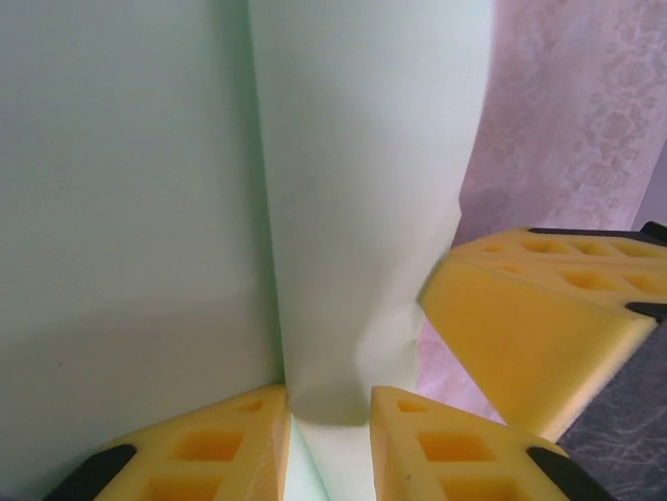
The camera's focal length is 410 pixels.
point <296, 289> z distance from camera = 3 in
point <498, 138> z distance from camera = 5 in
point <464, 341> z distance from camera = 3 in
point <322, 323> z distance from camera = 3 in
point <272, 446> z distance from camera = 3 in
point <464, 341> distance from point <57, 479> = 3 in
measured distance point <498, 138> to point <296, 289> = 3 in
